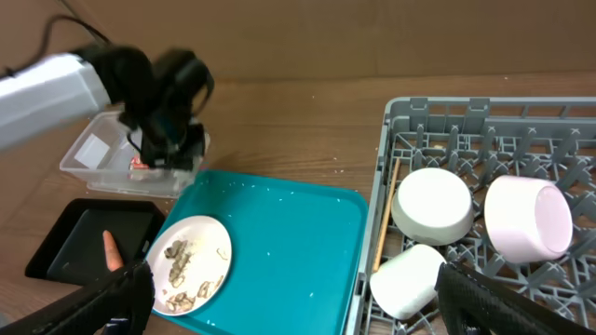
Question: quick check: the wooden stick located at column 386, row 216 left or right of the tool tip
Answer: Looks like right.

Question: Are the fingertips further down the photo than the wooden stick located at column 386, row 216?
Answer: Yes.

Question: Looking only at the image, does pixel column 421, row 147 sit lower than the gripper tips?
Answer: No.

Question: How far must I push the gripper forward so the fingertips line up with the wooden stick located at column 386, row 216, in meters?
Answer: Approx. 0.328 meters.

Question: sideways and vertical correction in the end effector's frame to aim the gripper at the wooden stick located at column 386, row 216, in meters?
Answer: Move 0.141 meters to the right and 0.198 meters down.

